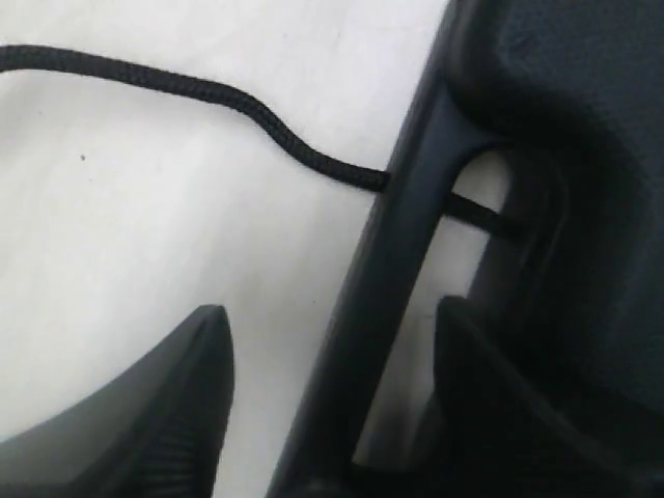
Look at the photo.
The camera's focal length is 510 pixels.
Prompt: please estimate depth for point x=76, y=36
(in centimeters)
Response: 16.1cm from the camera.

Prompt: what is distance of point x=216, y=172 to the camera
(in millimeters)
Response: Looks like 161mm.

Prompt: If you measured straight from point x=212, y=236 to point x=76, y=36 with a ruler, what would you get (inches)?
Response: It's about 3.0in.

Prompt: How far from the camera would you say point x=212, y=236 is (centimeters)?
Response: Maybe 16.1cm.

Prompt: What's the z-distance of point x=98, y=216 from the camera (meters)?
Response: About 0.163m.

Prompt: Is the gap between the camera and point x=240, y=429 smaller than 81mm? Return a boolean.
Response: false

